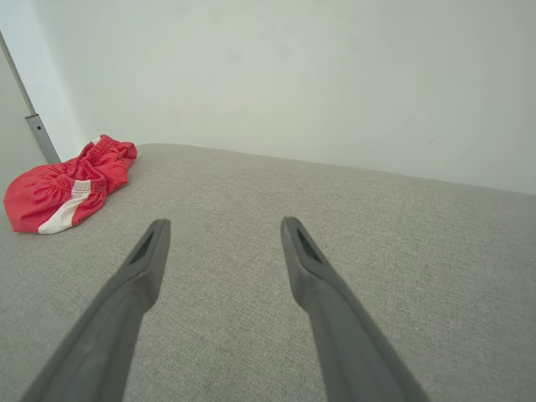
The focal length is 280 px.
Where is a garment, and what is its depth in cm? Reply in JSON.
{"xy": [65, 195], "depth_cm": 33.7}
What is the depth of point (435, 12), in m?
0.385
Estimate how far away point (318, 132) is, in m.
0.567
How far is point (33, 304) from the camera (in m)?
0.249
